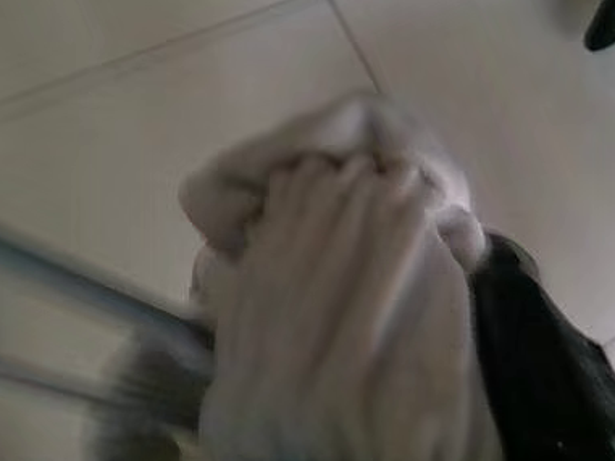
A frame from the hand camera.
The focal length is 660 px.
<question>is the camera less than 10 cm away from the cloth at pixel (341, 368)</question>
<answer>Yep.</answer>
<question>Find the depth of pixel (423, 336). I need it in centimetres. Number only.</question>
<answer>6.8</answer>
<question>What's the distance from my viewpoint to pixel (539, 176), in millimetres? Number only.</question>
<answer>833</answer>
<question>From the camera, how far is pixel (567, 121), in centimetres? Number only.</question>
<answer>85.0</answer>
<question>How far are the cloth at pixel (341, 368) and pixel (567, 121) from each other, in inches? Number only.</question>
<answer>34.4</answer>
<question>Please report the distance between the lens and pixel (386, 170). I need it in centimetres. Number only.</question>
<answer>7.1</answer>
